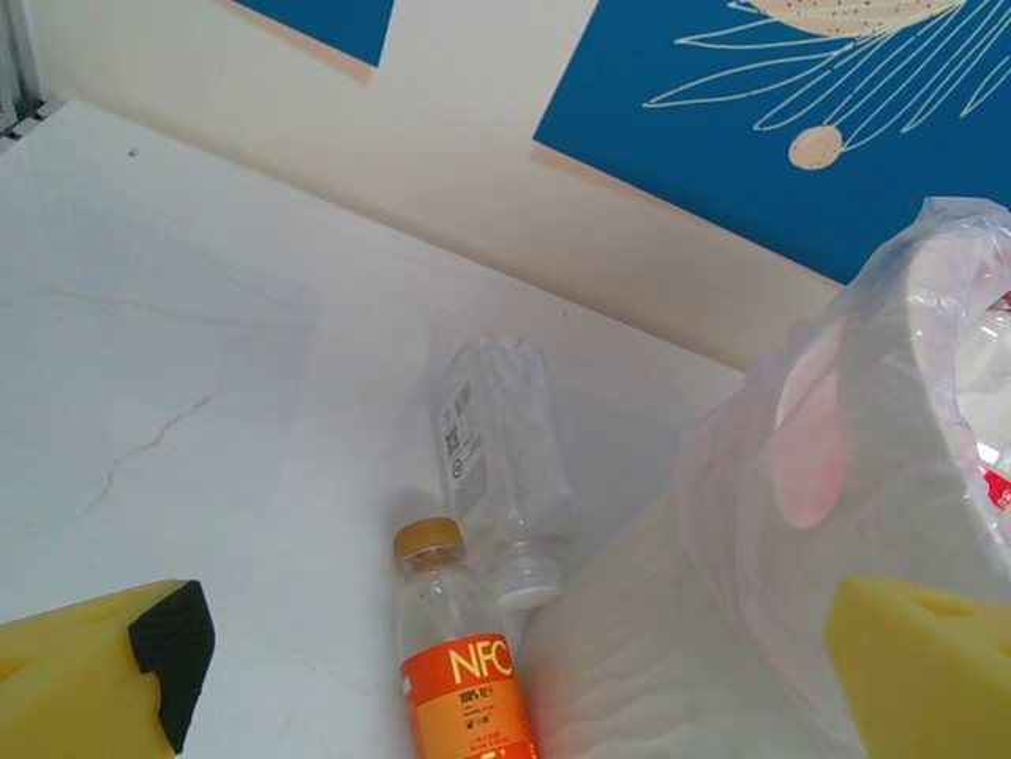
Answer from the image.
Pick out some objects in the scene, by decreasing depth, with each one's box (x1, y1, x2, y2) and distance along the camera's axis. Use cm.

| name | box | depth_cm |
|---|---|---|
| blue poster | [536, 0, 1011, 283] | 44.0 |
| clear plastic bottle | [436, 337, 578, 610] | 35.6 |
| clear plastic bottle | [393, 517, 537, 759] | 29.6 |
| white trash bin | [523, 199, 1011, 759] | 16.0 |

